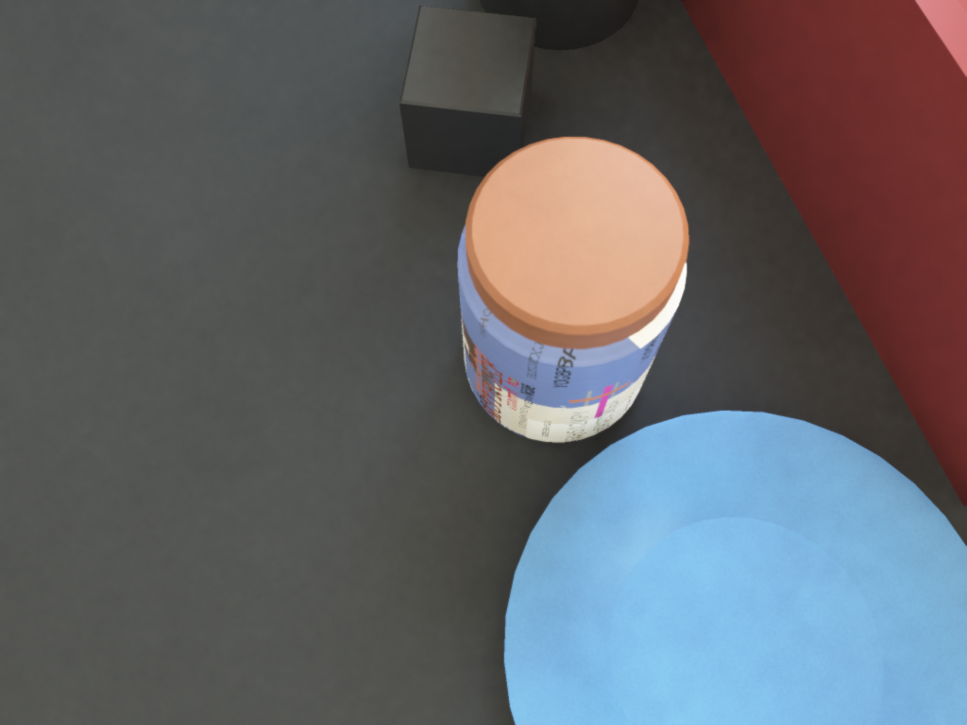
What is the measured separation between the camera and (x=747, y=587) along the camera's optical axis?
33.6 centimetres

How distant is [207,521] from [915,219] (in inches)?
10.76

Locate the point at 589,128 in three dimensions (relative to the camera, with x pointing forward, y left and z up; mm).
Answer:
(409, -46, 102)

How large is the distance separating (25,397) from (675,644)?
0.26 metres

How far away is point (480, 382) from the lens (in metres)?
0.34

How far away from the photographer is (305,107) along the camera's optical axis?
0.41 metres

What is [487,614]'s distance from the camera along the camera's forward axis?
337 mm

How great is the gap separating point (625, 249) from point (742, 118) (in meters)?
0.18

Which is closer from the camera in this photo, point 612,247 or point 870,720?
point 612,247

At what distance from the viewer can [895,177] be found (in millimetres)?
322

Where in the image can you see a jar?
[568,284]

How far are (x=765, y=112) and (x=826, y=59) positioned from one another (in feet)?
0.18

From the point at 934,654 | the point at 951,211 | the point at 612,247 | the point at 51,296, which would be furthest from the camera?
the point at 51,296

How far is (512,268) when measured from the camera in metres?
0.27

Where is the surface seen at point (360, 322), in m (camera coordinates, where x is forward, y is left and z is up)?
(0.378, 0.049, 0.016)

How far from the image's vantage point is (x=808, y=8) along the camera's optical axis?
338 mm

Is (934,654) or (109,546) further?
(109,546)

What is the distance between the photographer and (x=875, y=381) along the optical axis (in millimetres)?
367
